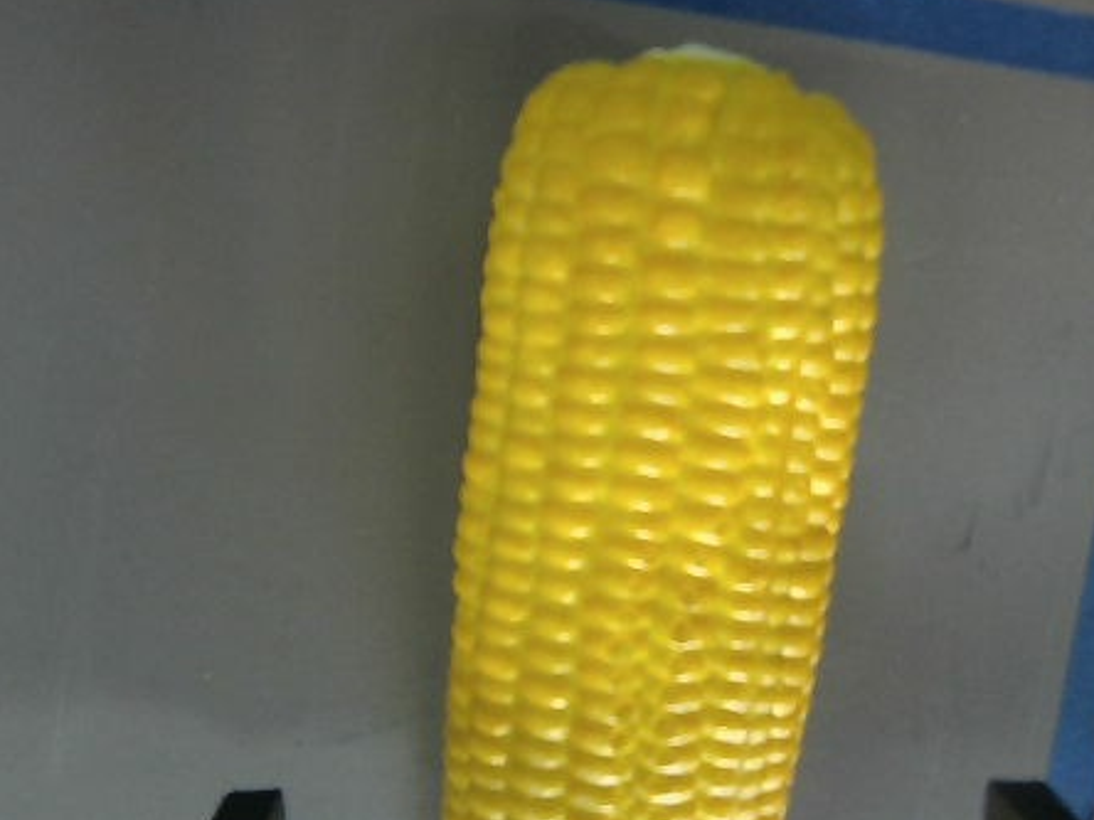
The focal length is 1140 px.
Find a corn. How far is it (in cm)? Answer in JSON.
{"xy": [686, 252], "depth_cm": 13.0}
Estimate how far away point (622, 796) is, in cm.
13.7
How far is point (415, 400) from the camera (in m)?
0.17
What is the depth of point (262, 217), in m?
0.17
